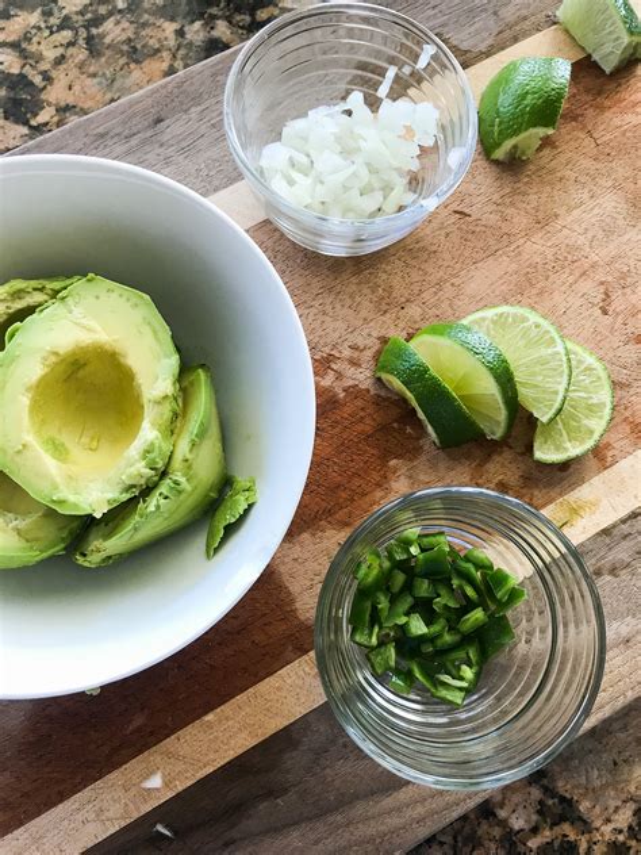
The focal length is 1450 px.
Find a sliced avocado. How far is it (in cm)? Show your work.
Location: (173, 486)
Endpoints: (99, 566), (215, 399)
Size in the image = √((215 − 99)² + (566 − 399)²) = 203 px
Real size ≈ 5.8 cm
Distance = focal length × real size ÷ size in the image = 1450 × 5.8 ÷ 203 = 41.4 cm
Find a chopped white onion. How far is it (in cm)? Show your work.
Location: (352, 156)
Endpoints: (268, 183), (437, 126)
Size in the image = √((437 − 268)² + (183 − 126)²) = 178 px
Real size ≈ 6.0 cm
Distance = focal length × real size ÷ size in the image = 1450 × 6.0 ÷ 178 = 48.9 cm
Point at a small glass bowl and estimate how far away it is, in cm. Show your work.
Location: (510, 679)
Endpoints: (429, 785), (521, 503)
Size in the image = √((521 − 429)² + (785 − 503)²) = 297 px
Real size ≈ 9.4 cm
Distance = focal length × real size ÷ size in the image = 1450 × 9.4 ÷ 297 = 45.9 cm
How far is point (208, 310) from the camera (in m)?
0.441
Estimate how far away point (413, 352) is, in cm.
46.7
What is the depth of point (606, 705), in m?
0.474
